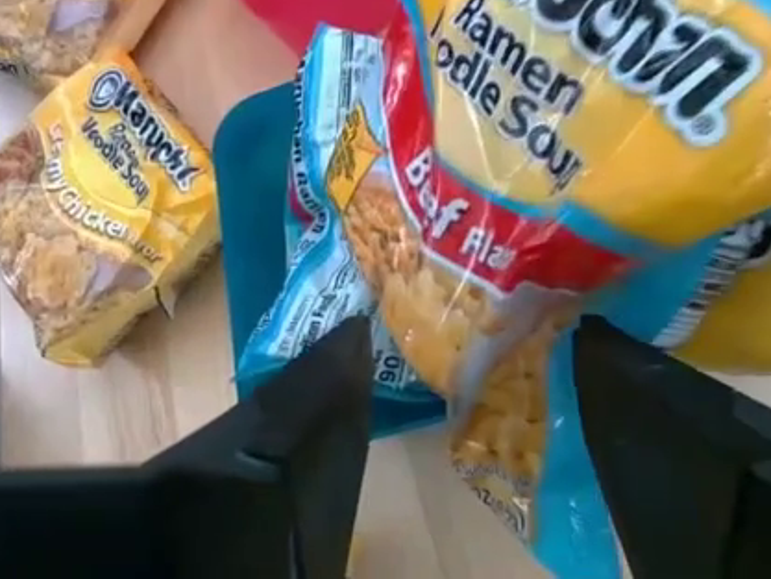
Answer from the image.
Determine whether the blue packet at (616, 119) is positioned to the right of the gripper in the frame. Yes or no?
yes
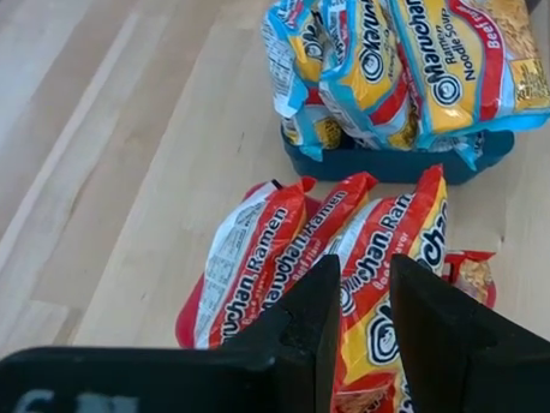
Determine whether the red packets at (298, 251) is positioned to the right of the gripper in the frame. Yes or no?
no
